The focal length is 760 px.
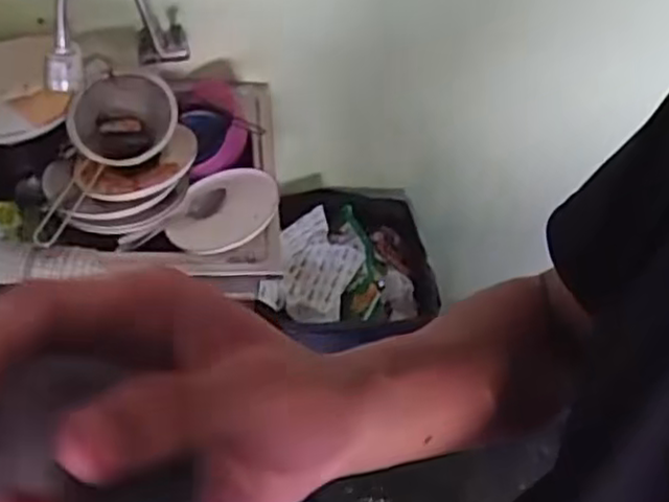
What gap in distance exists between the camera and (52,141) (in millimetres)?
1120

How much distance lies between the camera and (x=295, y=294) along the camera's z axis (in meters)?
1.380

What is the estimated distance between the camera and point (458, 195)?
1.547 m

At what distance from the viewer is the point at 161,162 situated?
1105mm

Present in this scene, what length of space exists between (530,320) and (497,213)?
3.871 ft

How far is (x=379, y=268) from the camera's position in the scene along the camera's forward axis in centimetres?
143.8

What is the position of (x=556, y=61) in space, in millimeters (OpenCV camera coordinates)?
(425, -363, 1439)

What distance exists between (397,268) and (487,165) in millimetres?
288

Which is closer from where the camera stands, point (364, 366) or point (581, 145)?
point (364, 366)

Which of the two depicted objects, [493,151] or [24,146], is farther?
[493,151]

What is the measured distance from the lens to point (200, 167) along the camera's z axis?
3.804ft

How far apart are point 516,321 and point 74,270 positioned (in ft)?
2.513

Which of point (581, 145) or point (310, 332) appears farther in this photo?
point (581, 145)

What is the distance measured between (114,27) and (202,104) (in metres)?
0.175

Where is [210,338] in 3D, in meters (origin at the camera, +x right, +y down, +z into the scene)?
(-0.040, 0.028, 0.247)

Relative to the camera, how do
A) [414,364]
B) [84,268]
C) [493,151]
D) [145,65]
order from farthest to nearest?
[493,151]
[145,65]
[84,268]
[414,364]

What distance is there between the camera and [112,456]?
0.637ft

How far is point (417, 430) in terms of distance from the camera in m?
0.339

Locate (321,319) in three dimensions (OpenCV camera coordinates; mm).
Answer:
(-24, 124, 1378)

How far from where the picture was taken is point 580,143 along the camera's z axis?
5.181ft

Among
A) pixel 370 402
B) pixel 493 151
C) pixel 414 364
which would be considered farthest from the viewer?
pixel 493 151

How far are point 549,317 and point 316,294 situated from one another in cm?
96.1

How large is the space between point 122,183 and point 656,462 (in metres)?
0.908
